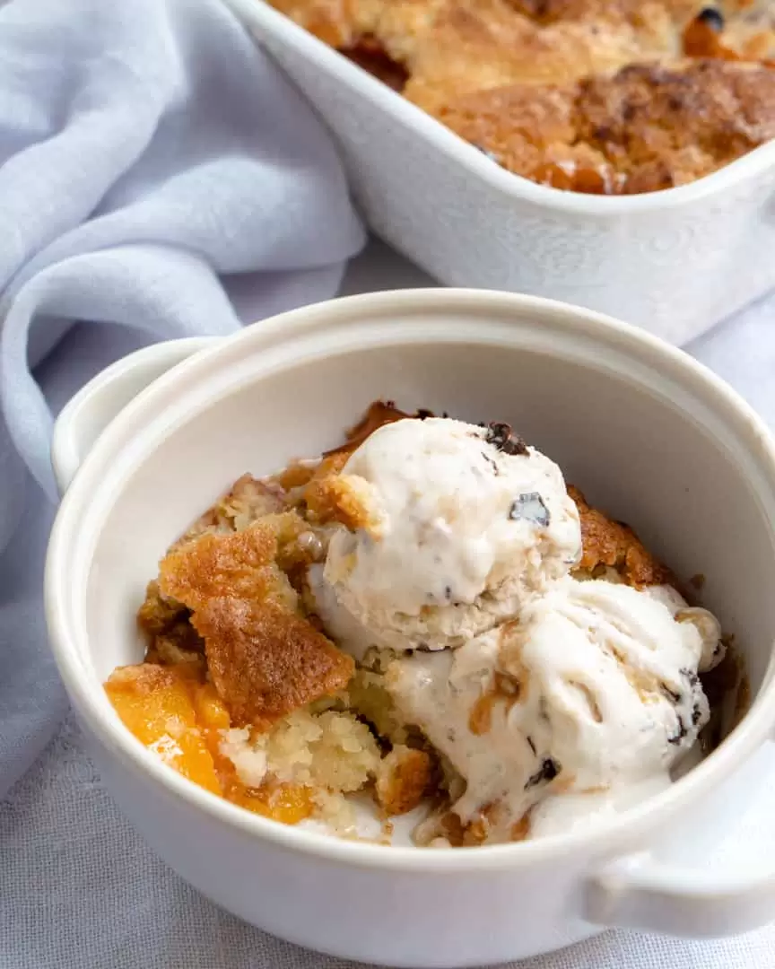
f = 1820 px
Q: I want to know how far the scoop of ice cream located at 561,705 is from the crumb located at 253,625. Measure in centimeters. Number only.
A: 6.4
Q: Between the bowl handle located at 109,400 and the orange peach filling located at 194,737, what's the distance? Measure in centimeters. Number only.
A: 7.4
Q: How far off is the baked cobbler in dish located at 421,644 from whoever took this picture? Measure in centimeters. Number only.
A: 33.7
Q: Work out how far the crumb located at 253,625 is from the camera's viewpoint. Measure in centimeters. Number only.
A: 34.6
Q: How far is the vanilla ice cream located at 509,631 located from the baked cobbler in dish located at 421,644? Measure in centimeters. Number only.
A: 1.7
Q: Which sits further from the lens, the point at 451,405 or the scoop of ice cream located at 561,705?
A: point at 451,405
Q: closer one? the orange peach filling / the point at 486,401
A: orange peach filling
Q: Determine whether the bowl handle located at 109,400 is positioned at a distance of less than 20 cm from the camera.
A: No
